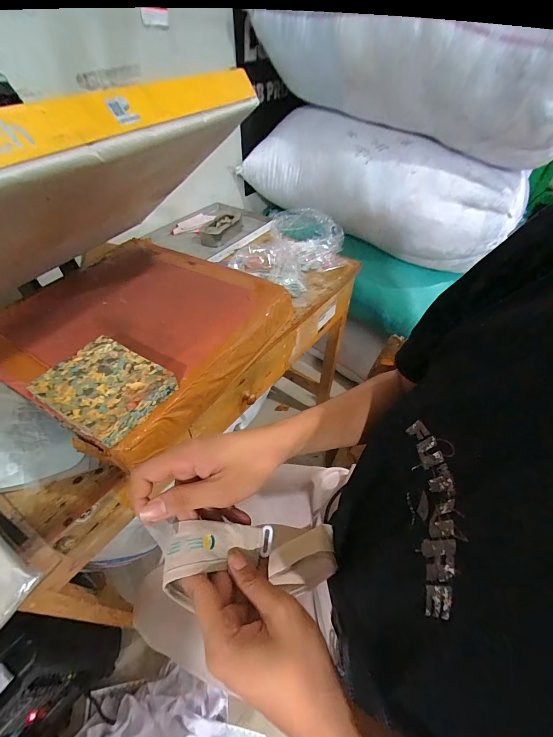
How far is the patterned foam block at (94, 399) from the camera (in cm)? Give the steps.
Endpoints: (65, 425), (141, 355)
Real span ≈ 12.6 cm
Apparent span = √((141 - 65)² + (425 - 355)²) = 103 px
Focal length ≈ 310 px
Depth = focal length · real span / apparent span = 310 · 12.6 / 103 = 37.9 cm
